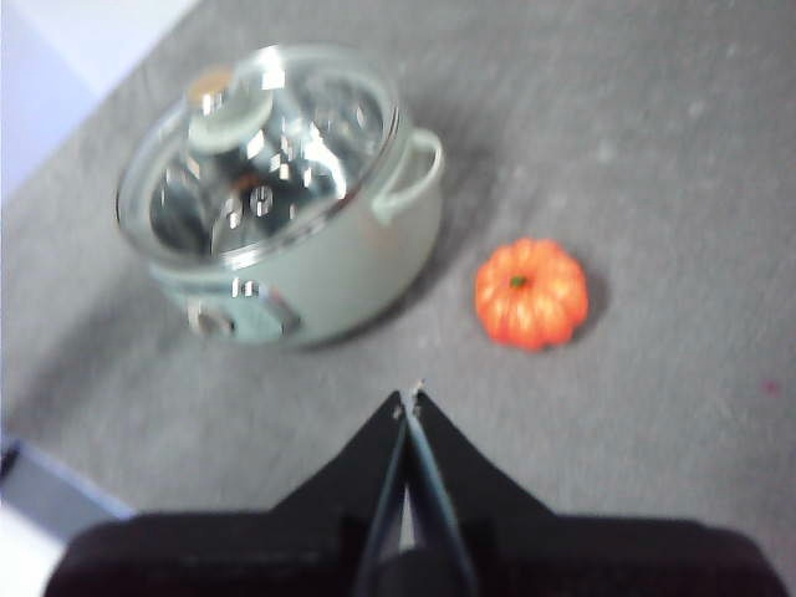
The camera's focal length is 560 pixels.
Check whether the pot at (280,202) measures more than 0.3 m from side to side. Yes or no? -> no
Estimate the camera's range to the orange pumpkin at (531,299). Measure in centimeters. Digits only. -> 38.4
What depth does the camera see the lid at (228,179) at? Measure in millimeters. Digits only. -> 527
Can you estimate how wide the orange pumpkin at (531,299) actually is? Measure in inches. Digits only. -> 3.0
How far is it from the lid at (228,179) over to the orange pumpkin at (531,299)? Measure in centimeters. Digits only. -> 31.2
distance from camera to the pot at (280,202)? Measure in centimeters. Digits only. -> 54.3
